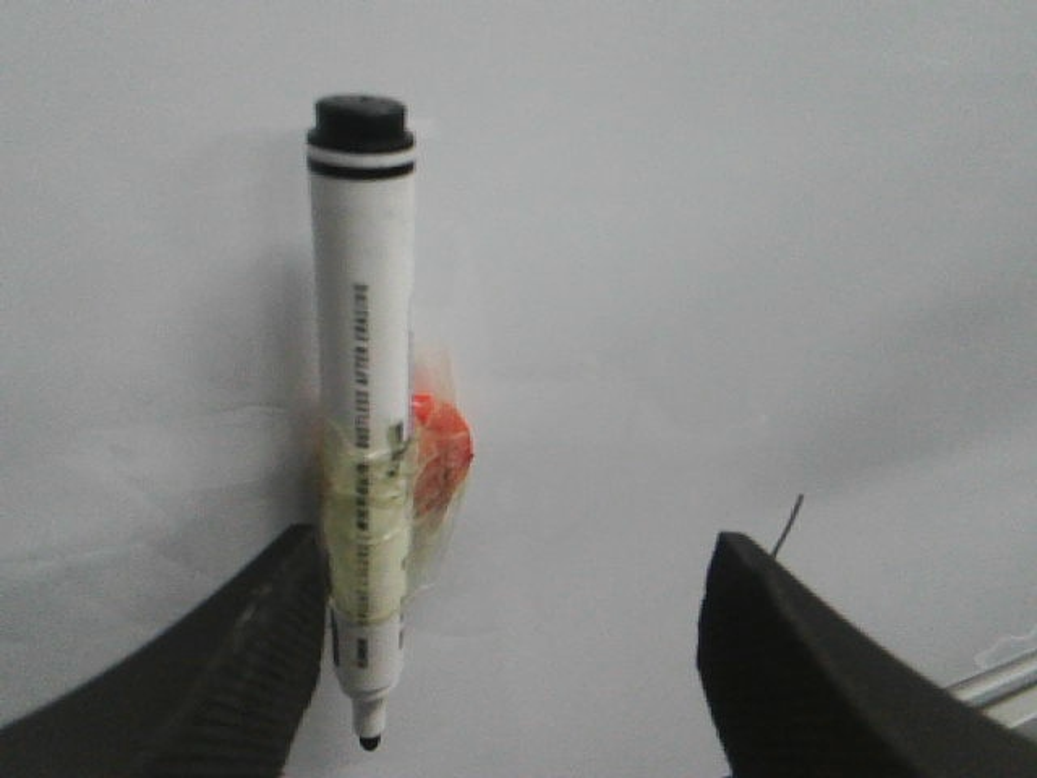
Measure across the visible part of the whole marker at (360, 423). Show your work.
Actual size ~ 1.5 cm
Edge pixels: (323, 423), (410, 423)
Apparent size = 410 - 323 = 87 px
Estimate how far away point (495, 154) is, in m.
0.144
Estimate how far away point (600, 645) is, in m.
0.227
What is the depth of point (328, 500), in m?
0.146
